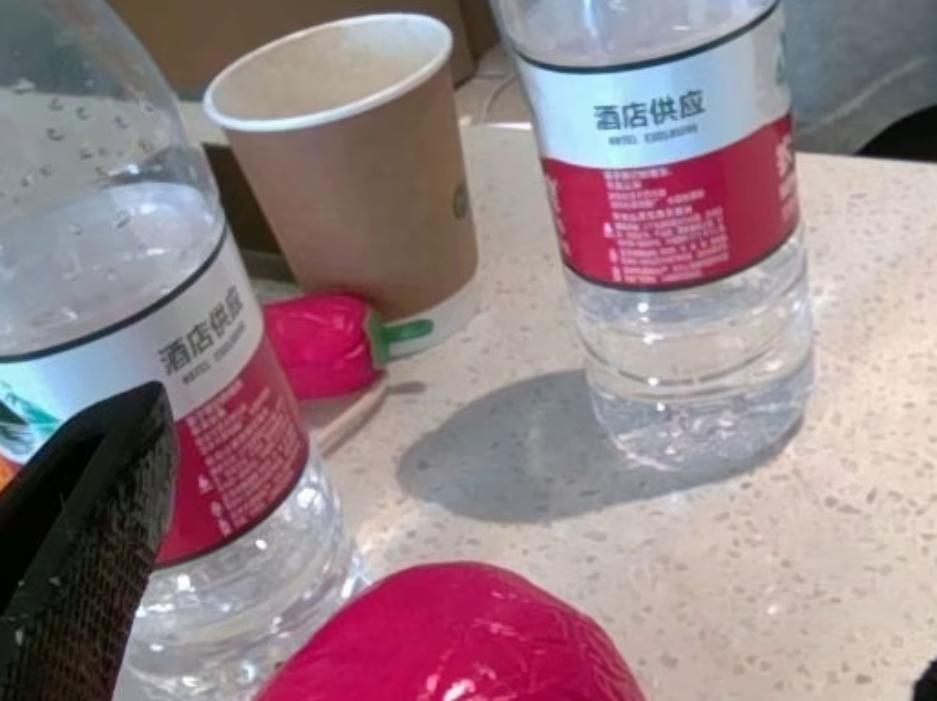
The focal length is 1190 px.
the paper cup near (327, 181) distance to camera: 35.9 centimetres.
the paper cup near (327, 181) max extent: 11.1 centimetres.
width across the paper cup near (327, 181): 6.5 centimetres.
